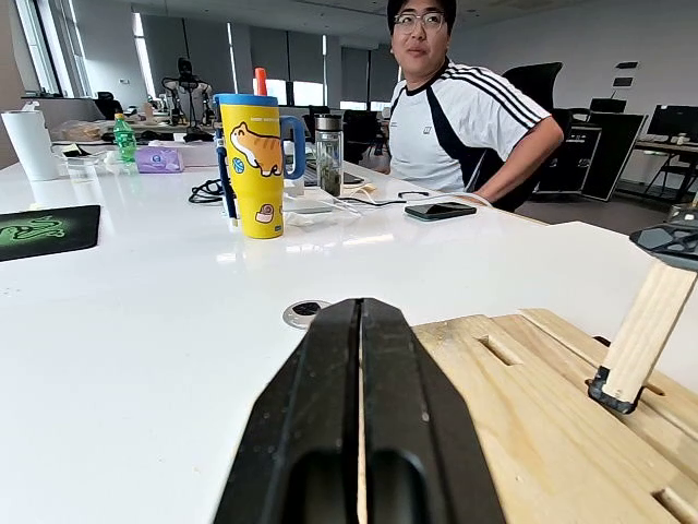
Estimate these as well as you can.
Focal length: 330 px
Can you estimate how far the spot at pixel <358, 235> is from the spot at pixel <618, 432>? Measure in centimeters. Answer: Around 42.8 cm
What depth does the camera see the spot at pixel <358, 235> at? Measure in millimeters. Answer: Around 550 mm
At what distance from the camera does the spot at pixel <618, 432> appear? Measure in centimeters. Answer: Around 18.1 cm
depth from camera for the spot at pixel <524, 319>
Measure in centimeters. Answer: Around 28.5 cm
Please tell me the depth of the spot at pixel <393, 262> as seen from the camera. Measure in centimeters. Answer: Around 45.6 cm
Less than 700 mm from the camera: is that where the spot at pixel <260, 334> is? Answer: Yes
